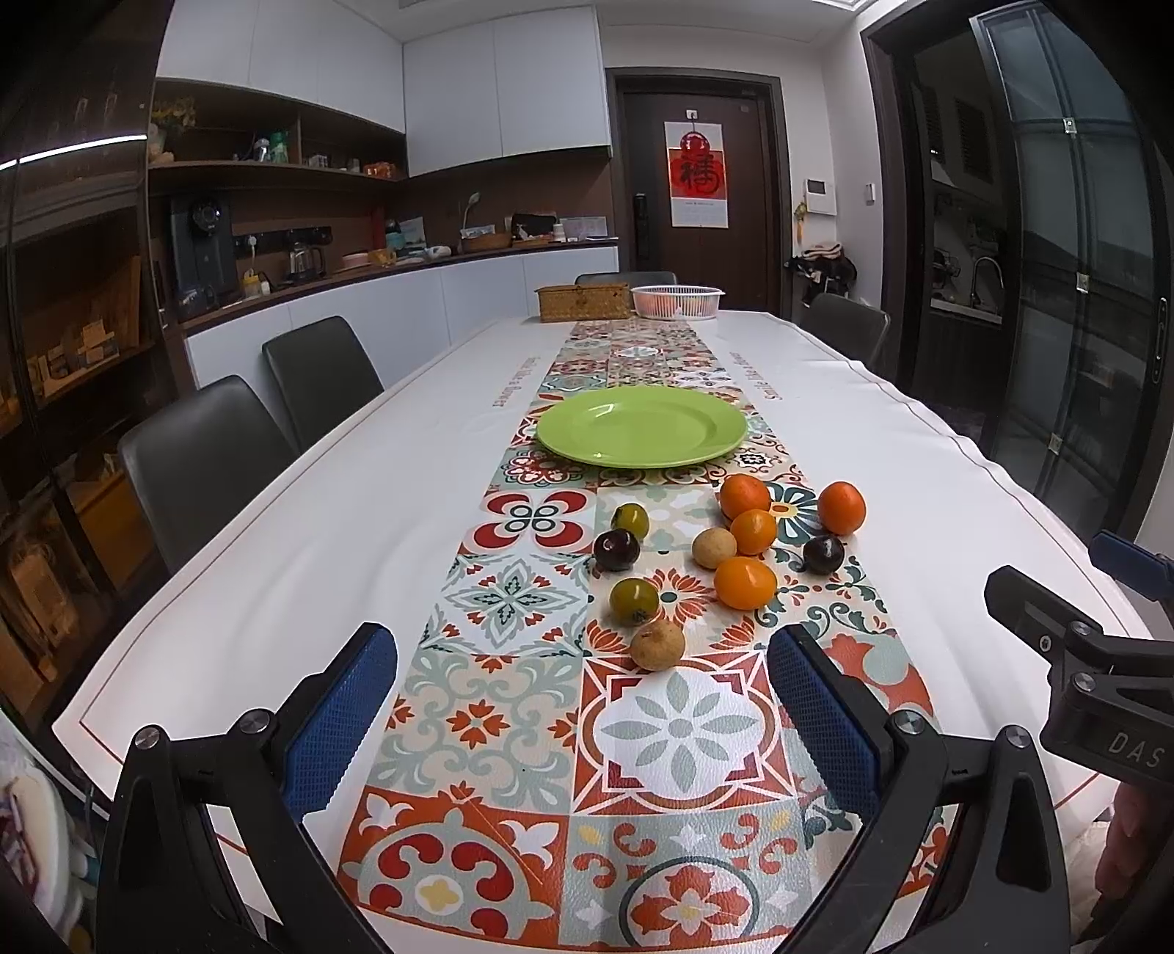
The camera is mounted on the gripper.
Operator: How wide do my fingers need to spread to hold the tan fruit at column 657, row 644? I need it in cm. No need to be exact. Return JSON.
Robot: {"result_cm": 3}
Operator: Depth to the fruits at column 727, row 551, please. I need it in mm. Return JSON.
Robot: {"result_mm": 274}
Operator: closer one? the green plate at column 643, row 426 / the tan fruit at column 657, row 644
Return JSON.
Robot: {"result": "tan fruit"}
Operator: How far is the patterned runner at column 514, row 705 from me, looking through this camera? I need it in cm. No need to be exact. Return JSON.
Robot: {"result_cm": 21}
